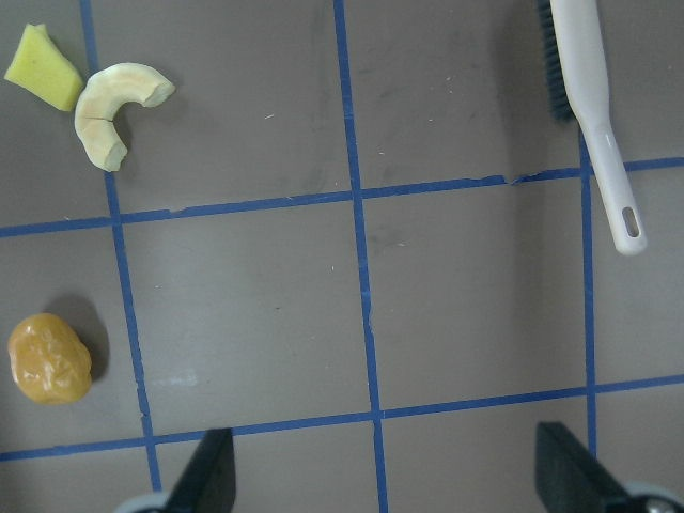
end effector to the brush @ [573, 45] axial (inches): 12
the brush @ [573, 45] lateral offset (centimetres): 19 right
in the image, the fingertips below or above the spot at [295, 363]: below
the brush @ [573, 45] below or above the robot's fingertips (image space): above
